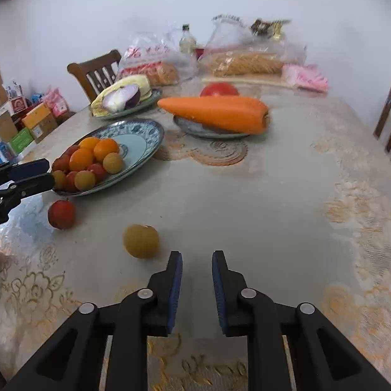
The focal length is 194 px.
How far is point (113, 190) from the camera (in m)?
0.20
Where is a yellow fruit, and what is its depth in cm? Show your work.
Location: (140, 241)
Edges: (141, 224), (141, 259)
Size in the image = 259 - 224 = 35 px
Physical size: about 2.6 cm
Distance from the camera = focal length * physical size / size in the image = 194 * 2.6 / 35 = 14.4 cm
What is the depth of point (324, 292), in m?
0.11
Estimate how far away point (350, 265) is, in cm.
11.6
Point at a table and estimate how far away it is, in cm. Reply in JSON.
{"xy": [260, 200], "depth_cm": 17.1}
